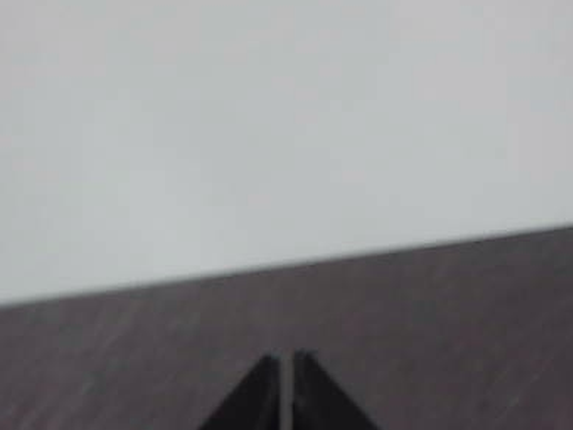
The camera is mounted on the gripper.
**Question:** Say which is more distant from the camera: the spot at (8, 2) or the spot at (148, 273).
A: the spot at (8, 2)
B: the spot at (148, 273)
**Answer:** B

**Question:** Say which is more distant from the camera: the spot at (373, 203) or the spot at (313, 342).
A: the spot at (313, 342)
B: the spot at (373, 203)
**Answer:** B

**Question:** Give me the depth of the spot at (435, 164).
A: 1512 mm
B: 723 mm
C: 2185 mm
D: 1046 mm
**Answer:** B

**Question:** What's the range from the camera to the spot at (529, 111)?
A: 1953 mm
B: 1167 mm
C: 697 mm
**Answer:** C

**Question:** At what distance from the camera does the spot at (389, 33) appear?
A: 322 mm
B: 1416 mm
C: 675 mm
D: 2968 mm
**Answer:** C

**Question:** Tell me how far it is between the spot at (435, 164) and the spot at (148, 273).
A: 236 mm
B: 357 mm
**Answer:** B

